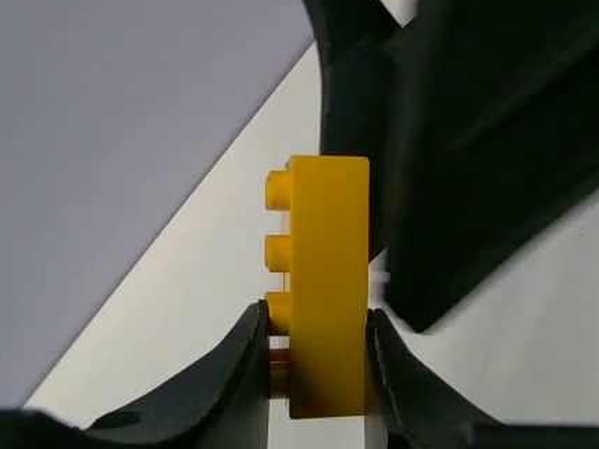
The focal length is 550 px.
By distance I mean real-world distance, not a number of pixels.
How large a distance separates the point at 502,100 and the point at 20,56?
37.8cm

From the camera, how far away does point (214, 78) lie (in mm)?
550

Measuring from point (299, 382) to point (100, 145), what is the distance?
0.39 meters

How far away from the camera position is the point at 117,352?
0.49 meters

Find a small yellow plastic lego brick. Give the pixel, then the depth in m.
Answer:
[325, 252], 0.129 m

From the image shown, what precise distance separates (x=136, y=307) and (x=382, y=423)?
47.0 cm

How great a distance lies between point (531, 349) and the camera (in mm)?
408

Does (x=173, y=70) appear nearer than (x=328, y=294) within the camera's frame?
No

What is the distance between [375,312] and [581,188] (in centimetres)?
5.5

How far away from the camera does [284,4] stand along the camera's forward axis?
0.60 meters

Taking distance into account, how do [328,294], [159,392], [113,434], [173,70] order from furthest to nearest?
[173,70], [328,294], [159,392], [113,434]

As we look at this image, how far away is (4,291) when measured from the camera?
440 mm

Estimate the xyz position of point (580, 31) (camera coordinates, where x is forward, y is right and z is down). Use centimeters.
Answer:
(10.3, 5.4, -3.8)

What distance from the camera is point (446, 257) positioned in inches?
4.13

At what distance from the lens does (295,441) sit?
1.360 feet

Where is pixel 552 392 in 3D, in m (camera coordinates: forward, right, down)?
(0.387, 0.190, 0.126)

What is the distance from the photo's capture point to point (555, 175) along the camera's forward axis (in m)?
0.10
